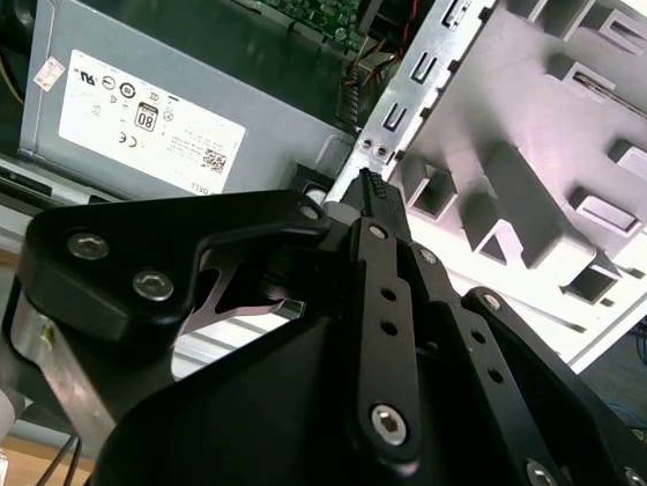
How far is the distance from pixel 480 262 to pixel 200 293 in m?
0.37

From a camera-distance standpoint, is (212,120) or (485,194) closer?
(212,120)

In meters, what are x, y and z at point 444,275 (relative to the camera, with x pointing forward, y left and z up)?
(0.121, -0.032, -0.009)

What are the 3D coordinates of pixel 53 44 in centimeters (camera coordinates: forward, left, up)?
(18.9, 11.2, 8.2)

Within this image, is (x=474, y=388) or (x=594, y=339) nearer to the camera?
(x=474, y=388)

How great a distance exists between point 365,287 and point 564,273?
201 mm

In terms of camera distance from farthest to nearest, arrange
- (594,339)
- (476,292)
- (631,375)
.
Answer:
1. (631,375)
2. (594,339)
3. (476,292)

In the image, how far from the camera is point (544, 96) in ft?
1.08

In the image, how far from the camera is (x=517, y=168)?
32.4cm

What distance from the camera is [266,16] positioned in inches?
12.46

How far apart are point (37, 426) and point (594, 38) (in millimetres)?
1068

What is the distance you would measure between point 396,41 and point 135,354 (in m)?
0.16

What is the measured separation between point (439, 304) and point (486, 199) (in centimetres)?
29.5

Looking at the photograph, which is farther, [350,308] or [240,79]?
[240,79]

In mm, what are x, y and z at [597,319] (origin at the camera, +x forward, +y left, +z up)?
(454, -279, -78)

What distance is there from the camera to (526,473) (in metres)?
0.06

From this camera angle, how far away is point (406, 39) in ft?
0.58

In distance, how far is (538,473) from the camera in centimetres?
6.6

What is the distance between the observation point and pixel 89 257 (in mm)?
75

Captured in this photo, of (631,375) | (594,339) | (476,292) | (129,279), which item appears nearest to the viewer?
(129,279)

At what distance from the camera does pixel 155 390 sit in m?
0.07

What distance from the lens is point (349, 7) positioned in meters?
0.30

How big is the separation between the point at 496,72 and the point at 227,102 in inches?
8.64
